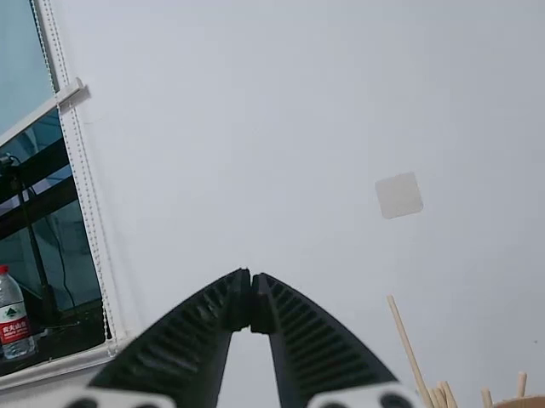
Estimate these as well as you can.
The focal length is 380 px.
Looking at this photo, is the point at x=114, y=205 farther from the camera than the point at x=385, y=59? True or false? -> True
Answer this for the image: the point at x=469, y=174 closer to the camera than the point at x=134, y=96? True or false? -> True
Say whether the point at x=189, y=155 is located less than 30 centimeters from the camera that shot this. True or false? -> False
